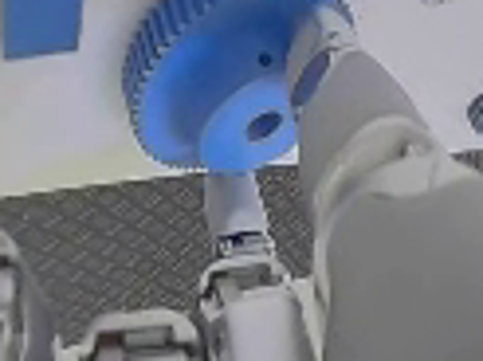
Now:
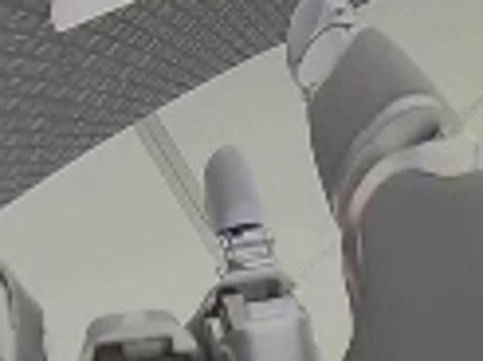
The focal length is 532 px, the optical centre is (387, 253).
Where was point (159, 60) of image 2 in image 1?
[103, 282]
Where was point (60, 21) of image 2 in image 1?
out of view
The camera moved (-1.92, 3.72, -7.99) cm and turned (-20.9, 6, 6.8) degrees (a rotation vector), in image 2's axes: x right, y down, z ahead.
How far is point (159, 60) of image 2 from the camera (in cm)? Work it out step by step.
Same point in image 1: (103, 282)
Lens distortion: too large to triangulate
Depth by eye ≈ 26.5 cm
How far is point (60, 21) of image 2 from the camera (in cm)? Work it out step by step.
Same point in image 1: out of view, so can't triangulate
Depth by eye ≈ 16.2 cm
